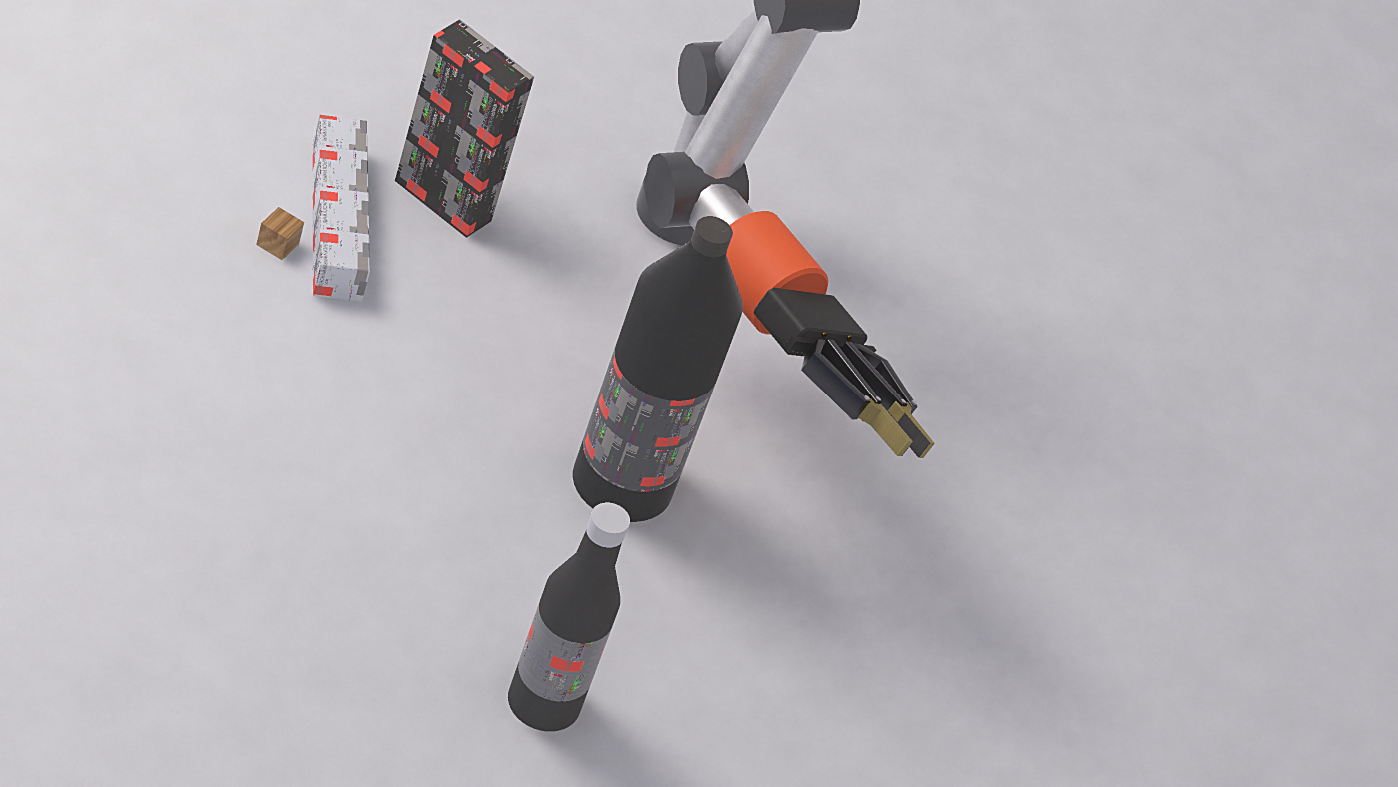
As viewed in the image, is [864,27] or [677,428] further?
[864,27]

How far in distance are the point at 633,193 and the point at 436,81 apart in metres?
0.255

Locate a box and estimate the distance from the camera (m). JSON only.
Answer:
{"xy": [340, 208], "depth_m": 3.139}

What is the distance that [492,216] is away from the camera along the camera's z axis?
3227mm

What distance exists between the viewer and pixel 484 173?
124.12 inches

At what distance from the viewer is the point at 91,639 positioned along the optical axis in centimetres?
280.9

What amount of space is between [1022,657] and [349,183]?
0.720 metres

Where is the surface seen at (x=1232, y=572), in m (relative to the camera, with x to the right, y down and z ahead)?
(0.471, 0.158, 3.171)

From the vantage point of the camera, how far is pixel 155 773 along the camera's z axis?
2.739 meters

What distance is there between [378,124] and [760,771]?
0.757 m

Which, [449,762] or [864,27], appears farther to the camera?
[864,27]

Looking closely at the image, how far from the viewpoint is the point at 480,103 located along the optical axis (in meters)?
3.112

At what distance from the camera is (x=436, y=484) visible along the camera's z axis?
300.6 cm

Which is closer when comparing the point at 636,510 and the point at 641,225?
the point at 636,510

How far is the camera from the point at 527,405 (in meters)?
3.092

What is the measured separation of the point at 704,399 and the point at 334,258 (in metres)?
0.374

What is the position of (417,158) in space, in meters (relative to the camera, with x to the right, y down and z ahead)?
(-0.250, -0.210, 3.201)

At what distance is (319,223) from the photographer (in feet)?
10.254
